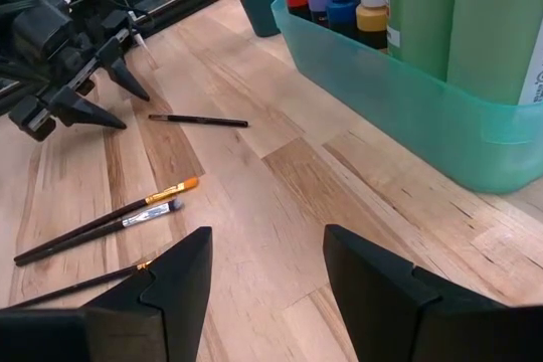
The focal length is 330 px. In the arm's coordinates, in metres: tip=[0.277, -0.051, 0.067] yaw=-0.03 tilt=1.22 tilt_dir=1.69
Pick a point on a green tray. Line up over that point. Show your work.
Green tray: at (437, 136)
Where the gripper would land: (323, 331)
Offset right in the picture ~ 0.086 m
Offset up in the picture ~ 0.083 m
Picture right, in the arm's axes = (cos(yaw), sin(yaw)) = (cos(-0.03), sin(-0.03)) = (1.000, -0.030)
Picture up, in the arm's axes = (-sin(yaw), cos(yaw)) = (0.030, 1.000)
Move = offset right * picture right + offset up * picture up = 0.086 * (1.000, -0.030) + 0.083 * (0.030, 1.000) = (0.088, 0.080) m
Target = tip + move = (0.277, -0.051) + (0.088, 0.080) = (0.365, 0.029) m
Distance to move = sqrt(0.088**2 + 0.080**2) = 0.119 m
Lined up before moving (within 0.02 m)? 0.119 >= 0.02, so no
